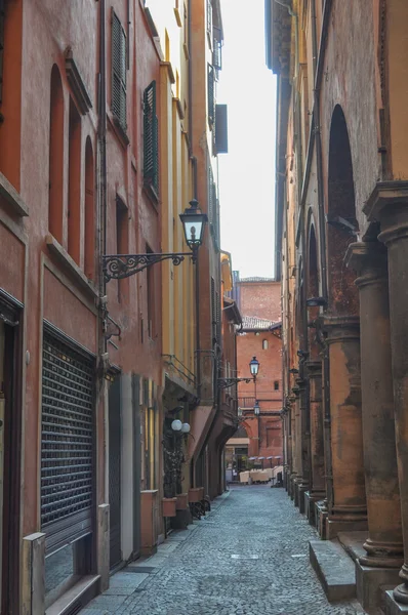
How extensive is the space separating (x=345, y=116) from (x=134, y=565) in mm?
7378

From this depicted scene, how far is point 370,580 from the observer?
8.92 m

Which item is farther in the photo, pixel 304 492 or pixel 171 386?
pixel 304 492

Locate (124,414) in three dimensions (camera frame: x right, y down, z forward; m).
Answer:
(-1.24, 1.68, 14.17)

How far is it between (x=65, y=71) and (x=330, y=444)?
7.83 meters

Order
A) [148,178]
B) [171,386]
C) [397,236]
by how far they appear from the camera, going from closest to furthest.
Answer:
[397,236] < [148,178] < [171,386]

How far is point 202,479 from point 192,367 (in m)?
6.87

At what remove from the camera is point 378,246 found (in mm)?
9336

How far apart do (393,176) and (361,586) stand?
413 cm

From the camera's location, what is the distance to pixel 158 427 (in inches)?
696

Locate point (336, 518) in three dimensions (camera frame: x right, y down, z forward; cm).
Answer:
(210, 333, 1434)

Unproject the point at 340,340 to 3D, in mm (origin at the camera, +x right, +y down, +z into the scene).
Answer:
(2133, 519, 14125)

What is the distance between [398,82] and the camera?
8.12 meters

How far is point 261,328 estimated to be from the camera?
75062 millimetres

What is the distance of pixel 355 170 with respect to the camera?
10625 millimetres

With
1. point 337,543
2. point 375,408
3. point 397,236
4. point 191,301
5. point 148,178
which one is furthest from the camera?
point 191,301

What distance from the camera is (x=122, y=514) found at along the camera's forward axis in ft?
45.5

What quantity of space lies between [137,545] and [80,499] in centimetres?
449

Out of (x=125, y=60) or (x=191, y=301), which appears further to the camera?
(x=191, y=301)

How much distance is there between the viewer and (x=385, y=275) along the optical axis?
371 inches

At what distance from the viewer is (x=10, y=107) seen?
25.7 ft

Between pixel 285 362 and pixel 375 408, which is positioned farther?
pixel 285 362

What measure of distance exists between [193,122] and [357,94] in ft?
61.5
